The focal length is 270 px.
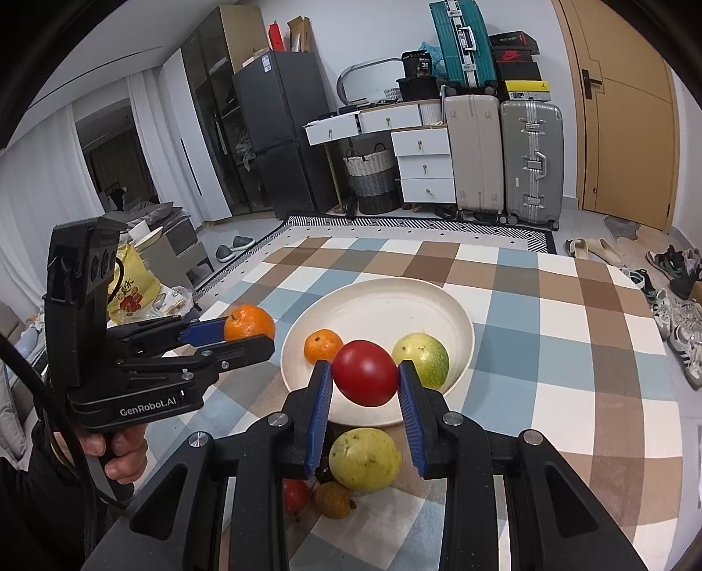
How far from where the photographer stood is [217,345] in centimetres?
14.8

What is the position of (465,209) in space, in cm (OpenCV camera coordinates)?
(62.8, -58.7, 153.0)

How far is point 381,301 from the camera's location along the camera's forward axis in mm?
339

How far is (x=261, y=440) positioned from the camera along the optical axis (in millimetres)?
66

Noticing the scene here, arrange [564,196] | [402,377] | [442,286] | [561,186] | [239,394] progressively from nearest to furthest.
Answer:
[402,377] < [239,394] < [442,286] < [561,186] < [564,196]

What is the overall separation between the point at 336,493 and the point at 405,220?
5.622 ft

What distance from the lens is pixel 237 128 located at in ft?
6.504

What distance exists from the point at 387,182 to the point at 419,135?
1.513 feet

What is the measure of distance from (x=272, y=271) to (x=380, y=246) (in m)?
0.208

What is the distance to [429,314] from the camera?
30.1 centimetres

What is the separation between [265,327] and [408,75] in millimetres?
1703

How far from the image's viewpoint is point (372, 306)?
33.6cm

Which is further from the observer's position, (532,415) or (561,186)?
(561,186)

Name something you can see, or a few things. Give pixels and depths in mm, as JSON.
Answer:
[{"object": "checkered tablecloth", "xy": [548, 316], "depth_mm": 262}, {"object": "yellow-green guava", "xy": [422, 358], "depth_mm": 205}, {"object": "small brownish fruit", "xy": [335, 500], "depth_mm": 148}, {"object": "red tomato", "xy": [365, 373], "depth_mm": 109}]

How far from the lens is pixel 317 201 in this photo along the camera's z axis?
6.725 ft

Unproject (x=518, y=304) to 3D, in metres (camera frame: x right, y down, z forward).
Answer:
(0.187, 0.000, 0.289)

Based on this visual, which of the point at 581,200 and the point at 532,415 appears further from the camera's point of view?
the point at 581,200

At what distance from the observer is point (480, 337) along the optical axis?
0.267m
